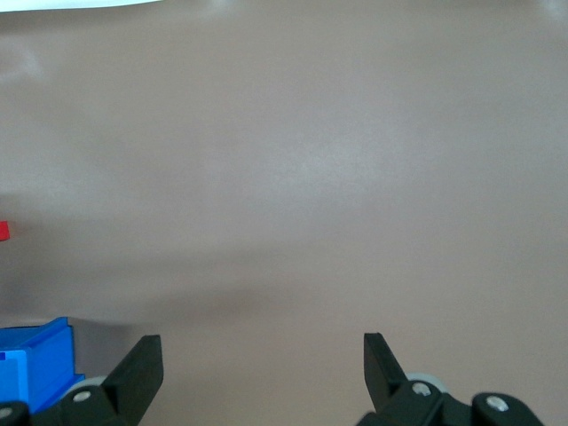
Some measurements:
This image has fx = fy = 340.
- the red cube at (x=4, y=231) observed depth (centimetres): 64.5
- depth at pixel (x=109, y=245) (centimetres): 65.9
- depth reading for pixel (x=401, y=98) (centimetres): 65.3
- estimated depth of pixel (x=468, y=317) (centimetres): 67.5
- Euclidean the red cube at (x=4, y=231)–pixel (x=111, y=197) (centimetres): 20.9
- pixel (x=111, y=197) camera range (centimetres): 65.4
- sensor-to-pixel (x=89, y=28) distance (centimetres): 63.9
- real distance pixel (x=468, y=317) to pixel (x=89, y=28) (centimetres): 91.7
